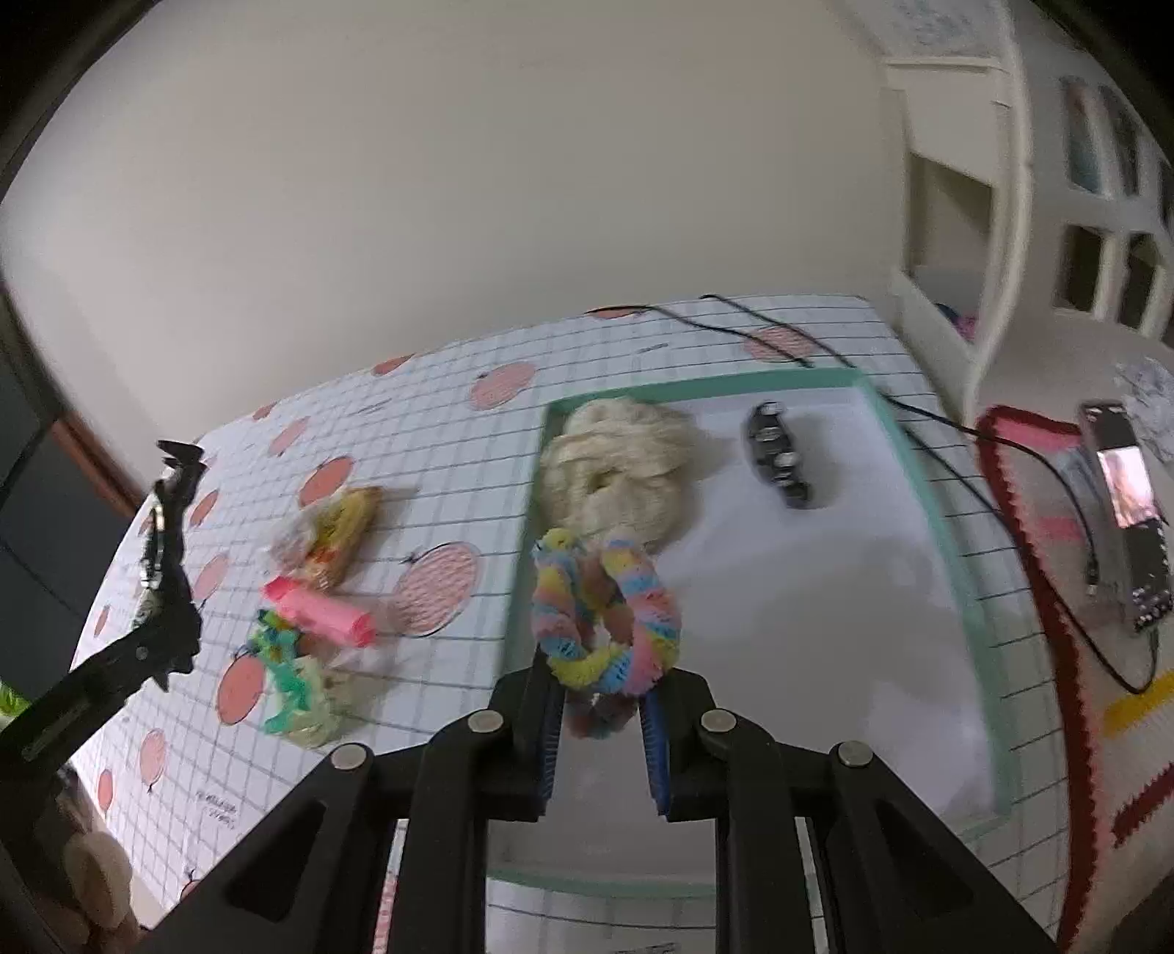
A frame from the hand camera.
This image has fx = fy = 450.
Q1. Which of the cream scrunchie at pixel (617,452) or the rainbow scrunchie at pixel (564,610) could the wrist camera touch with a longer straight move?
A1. the cream scrunchie

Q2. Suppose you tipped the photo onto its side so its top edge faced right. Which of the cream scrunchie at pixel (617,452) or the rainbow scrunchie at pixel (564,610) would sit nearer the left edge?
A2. the rainbow scrunchie

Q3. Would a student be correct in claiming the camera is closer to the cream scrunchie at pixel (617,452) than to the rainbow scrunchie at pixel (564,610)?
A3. no

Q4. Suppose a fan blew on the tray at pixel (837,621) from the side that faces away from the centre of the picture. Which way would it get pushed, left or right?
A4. left

